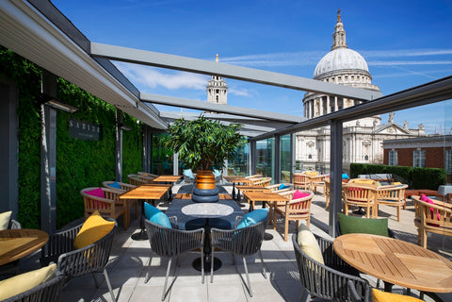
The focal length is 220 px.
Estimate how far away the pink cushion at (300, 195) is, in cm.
407.4
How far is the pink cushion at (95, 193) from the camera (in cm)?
400.4
